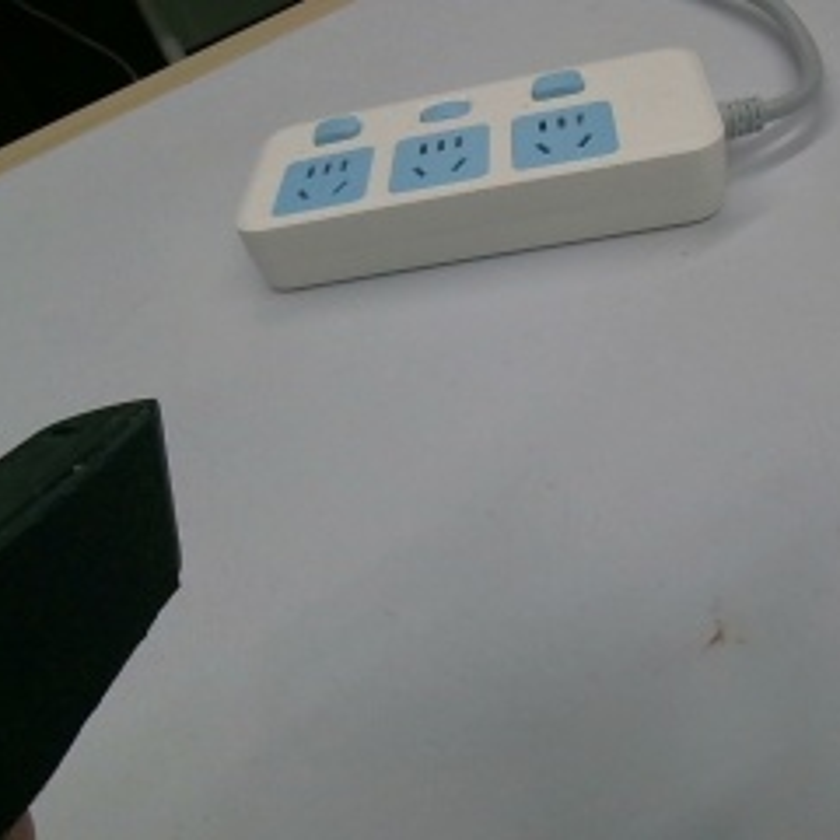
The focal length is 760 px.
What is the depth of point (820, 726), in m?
0.148
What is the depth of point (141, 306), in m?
0.293
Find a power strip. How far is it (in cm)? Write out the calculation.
Pixel: (561, 155)
Opposite edges: (239, 210), (722, 128)
Size in pixels = √((722 − 239)² + (210 − 128)²) = 490 px
Physical size ≈ 16.4 cm
Depth = focal length × physical size ÷ size in pixels = 760 × 16.4 ÷ 490 = 25.4 cm
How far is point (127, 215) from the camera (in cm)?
34.2
